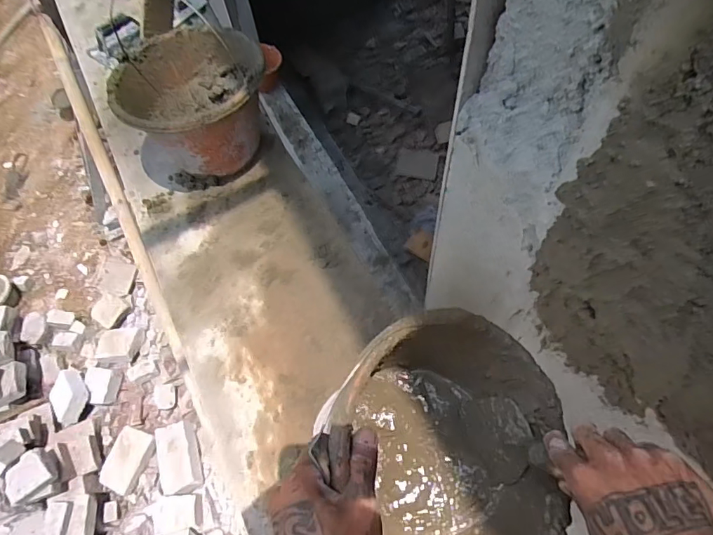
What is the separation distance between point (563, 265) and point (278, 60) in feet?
7.474

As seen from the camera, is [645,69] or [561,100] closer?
[645,69]

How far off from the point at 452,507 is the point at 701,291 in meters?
0.337

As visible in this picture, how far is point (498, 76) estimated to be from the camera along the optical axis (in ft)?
2.206

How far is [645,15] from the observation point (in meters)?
0.412

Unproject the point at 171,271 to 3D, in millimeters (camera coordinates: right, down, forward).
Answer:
(-295, 6, 759)

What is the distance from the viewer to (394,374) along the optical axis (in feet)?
1.786

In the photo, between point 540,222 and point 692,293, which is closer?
point 692,293

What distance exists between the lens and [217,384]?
0.661 metres

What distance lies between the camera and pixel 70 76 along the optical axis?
5.015ft

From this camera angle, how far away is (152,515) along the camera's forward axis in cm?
240.0

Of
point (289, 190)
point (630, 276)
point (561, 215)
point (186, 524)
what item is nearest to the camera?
point (630, 276)

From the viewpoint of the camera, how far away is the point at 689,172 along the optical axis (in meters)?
0.438

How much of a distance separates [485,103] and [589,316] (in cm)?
34.8

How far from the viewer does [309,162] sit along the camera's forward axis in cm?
238.4

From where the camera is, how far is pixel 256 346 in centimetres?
68.9

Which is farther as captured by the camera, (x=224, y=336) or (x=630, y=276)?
(x=224, y=336)

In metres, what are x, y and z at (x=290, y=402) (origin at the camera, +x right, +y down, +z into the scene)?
(-0.088, 0.181, 0.638)

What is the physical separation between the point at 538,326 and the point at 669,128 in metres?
0.476

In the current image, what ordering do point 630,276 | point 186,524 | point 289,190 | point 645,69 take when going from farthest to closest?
point 186,524 → point 289,190 → point 630,276 → point 645,69

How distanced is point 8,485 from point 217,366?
2298 mm

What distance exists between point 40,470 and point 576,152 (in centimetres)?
278.6

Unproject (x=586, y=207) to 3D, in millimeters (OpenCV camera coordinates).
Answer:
(281, -73, 581)
